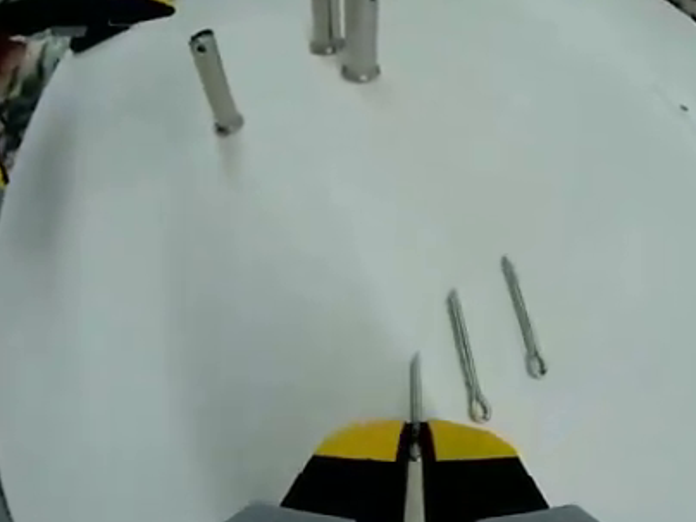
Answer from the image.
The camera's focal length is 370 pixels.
the cotter pin at (416, 390) vs pixel (586, 43) farther - pixel (586, 43)
d_depth(pixel (243, 166), pixel (150, 517)) - 8 cm
d(pixel (338, 99), the cotter pin at (416, 390)) - 17 cm
pixel (338, 99) depth - 20 cm
camera range to pixel (202, 200) - 17 cm
pixel (555, 18) distance from lens - 28 cm
d(pixel (243, 166), pixel (555, 18)) - 35 cm
